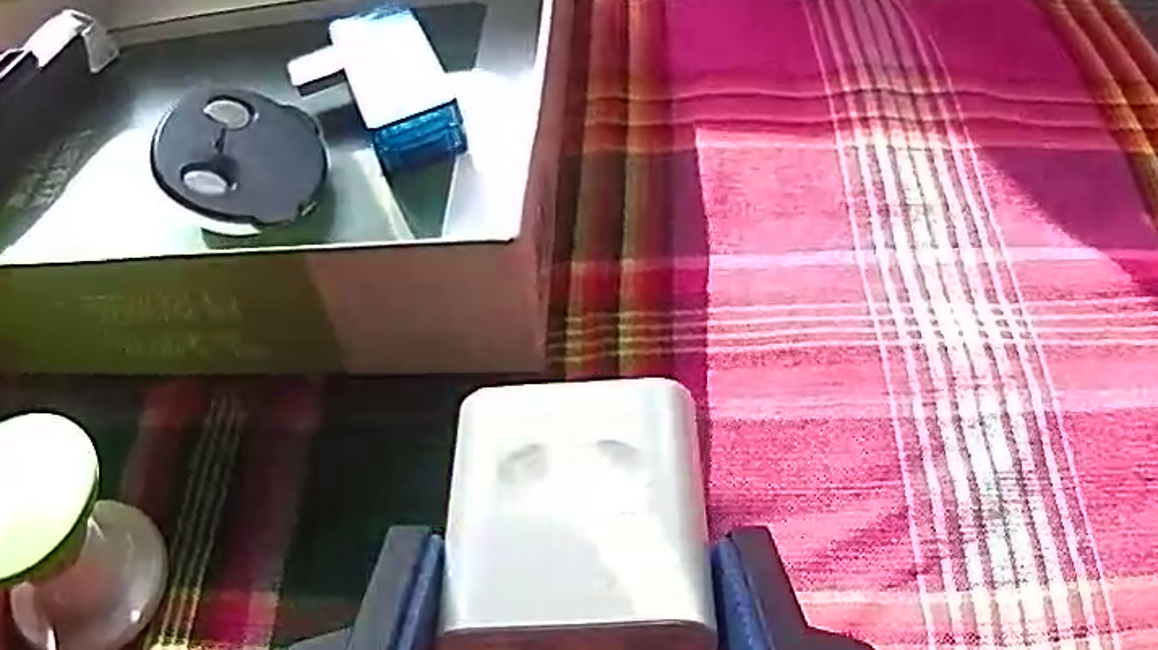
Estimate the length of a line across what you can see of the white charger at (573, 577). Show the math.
Physical span ≈ 3.0 cm
Edges: (443, 585), (707, 570)
Span in the image = √((707 − 443)² + (585 − 570)²) = 264 px
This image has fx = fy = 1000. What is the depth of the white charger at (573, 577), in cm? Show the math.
Distance from the camera = focal length × physical span / span in the image = 1000 × 3.0 / 264 = 11.4 cm
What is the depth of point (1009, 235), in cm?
19.7
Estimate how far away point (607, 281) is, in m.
0.200
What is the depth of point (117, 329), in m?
0.183
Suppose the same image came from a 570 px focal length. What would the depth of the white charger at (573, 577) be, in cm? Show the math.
Distance from the camera = focal length × physical span / span in the image = 570 × 3.0 / 264 = 6.5 cm
